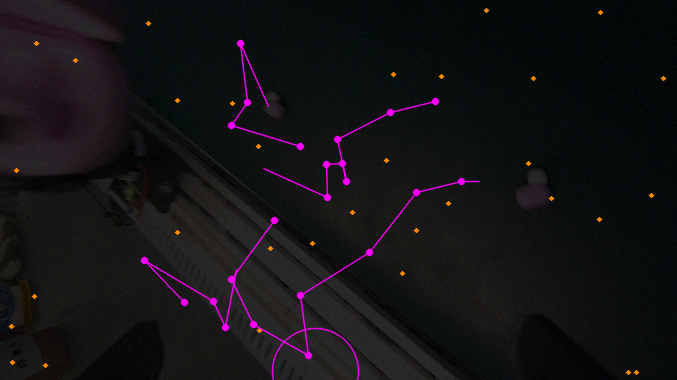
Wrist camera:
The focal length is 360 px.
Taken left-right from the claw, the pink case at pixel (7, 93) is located 8.3 cm left.
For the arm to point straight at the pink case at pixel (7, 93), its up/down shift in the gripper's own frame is 5.6 cm up.
